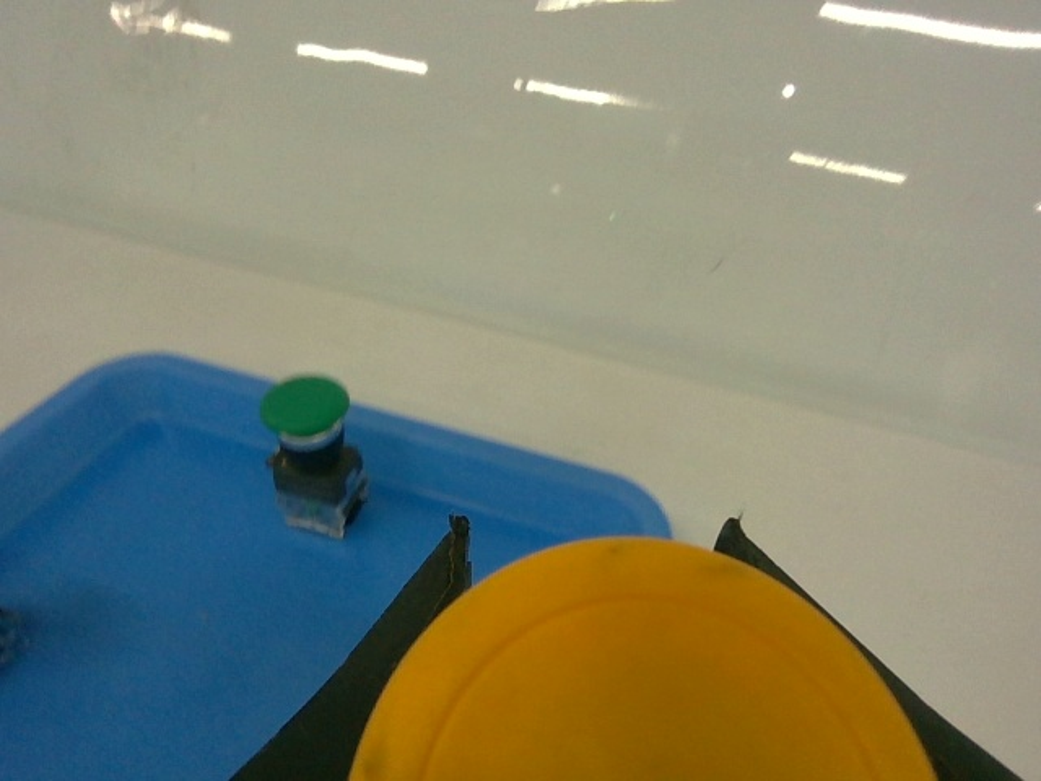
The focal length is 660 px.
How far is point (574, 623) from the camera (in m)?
0.070
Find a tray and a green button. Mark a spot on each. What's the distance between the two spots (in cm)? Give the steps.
Tray: pixel (186, 619), depth ≈ 28.2 cm
Green button: pixel (301, 405), depth ≈ 27.8 cm
Gap across the image ≈ 10.5 cm
Depth gap = 28.2 − 27.8 = 0.4 cm
Straight-line distance = √(gap across the image² + depth gap²) = √(10.5² + 0.4²) = 10.5 cm
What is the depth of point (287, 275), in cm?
53.3
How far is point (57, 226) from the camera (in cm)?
54.2
